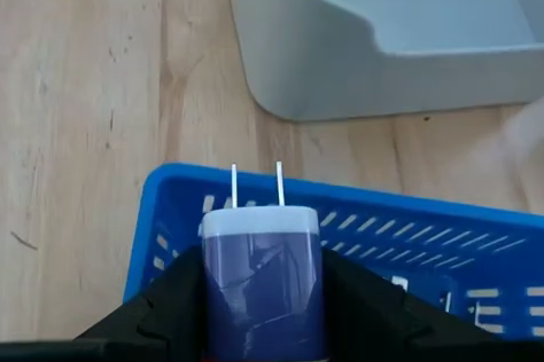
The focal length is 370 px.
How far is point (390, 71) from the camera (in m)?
0.148
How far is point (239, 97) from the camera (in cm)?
19.2
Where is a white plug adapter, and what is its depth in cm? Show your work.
Pixel: (262, 278)
Edges: (205, 270), (320, 261)
Span in the image = √((320 - 205)² + (270 - 261)²) = 115 px
Actual span ≈ 2.8 cm
Depth = focal length · actual span / span in the image = 370 · 2.8 / 115 = 9.0 cm
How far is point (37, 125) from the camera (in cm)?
17.4
